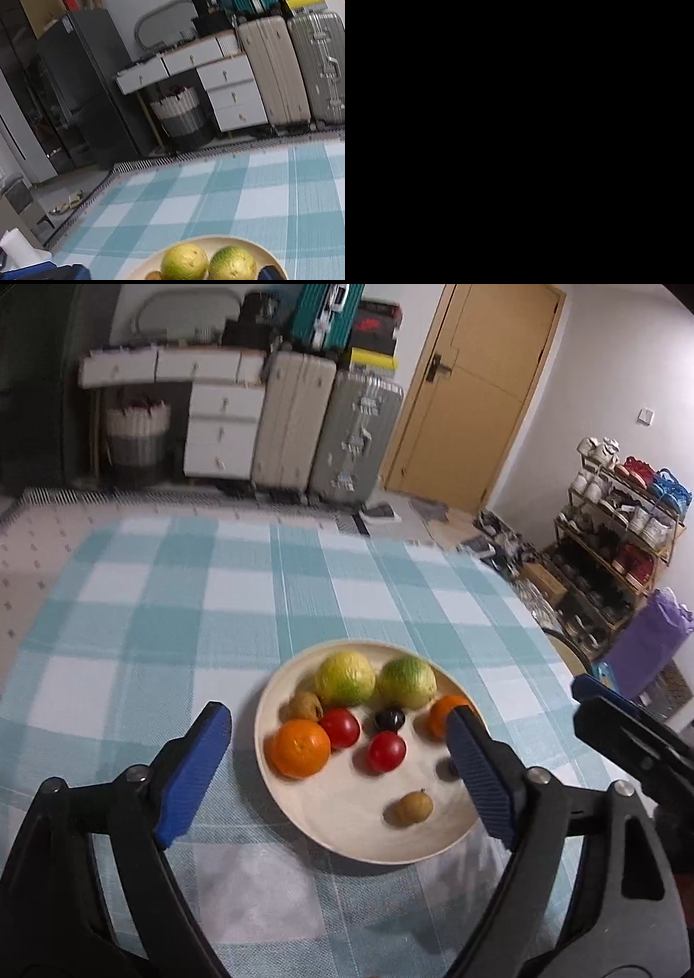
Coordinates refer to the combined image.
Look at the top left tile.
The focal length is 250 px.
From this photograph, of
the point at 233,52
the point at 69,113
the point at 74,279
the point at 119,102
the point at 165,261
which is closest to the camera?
the point at 74,279

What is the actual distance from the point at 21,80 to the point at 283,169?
279.3cm

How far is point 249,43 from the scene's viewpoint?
1.422 meters

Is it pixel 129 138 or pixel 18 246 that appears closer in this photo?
pixel 18 246

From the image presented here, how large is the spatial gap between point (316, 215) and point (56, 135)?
8.859 ft

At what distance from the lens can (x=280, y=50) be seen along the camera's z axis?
1.358 meters

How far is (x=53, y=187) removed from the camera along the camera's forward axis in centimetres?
262.2

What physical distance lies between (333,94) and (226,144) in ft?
2.694

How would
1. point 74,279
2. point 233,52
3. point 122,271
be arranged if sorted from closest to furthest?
point 74,279 < point 122,271 < point 233,52

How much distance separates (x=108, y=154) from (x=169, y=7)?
4.587 ft

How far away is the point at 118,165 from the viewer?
7.123 ft

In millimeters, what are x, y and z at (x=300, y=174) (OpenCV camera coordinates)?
(204, 47, 366)

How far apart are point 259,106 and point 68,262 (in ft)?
4.844

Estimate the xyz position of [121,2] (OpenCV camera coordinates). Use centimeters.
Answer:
(-45.3, -130.1, 206.2)

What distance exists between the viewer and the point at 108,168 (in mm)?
2313

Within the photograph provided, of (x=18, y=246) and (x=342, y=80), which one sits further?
(x=342, y=80)

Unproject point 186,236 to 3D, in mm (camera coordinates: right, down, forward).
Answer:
(20, 135, 339)

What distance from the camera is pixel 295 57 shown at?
4.378 ft

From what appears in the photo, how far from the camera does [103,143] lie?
2.183 m

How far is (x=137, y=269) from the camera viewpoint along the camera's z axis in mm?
272

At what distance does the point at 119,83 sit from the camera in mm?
1858

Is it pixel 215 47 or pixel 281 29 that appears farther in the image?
pixel 215 47
